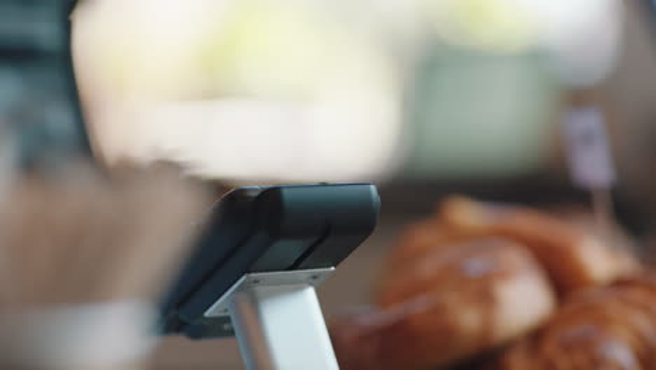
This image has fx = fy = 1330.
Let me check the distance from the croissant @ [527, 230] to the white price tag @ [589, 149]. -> 63 mm
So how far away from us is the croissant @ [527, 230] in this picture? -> 822 mm
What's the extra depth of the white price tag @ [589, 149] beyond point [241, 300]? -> 367 mm
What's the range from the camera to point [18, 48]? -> 756 mm
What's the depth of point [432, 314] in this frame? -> 710 mm
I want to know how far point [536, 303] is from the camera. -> 723 mm
